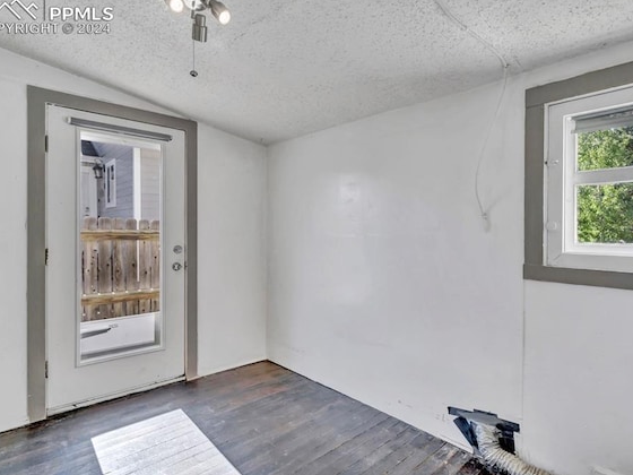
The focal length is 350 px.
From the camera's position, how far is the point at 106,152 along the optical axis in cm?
434

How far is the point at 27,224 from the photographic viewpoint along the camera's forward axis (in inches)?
93.6

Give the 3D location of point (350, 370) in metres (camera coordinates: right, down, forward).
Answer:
(0.26, 0.99, 2.64)

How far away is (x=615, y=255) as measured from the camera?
59.2 inches

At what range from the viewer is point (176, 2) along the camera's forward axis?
4.28ft

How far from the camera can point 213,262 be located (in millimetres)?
3165

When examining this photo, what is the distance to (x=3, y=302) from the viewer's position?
2.31 m

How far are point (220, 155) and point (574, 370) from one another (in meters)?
2.93

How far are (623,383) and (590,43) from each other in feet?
4.83

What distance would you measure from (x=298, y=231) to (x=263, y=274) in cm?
65

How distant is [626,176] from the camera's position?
148 centimetres

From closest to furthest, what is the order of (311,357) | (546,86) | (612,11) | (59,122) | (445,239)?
1. (612,11)
2. (546,86)
3. (445,239)
4. (59,122)
5. (311,357)

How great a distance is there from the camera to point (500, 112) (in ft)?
6.02

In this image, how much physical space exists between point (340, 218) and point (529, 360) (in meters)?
1.54

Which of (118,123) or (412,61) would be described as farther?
(118,123)

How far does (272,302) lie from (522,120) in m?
2.55

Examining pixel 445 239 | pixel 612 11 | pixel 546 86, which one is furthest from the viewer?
pixel 445 239

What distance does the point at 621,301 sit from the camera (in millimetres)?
1464

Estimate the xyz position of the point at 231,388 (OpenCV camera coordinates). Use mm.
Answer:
(-671, 1194, 2845)

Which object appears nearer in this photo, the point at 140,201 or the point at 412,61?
the point at 412,61

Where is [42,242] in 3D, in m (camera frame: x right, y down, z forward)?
(-1.80, 0.03, 2.43)

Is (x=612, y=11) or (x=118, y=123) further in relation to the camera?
(x=118, y=123)

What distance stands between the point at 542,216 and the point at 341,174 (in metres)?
1.44
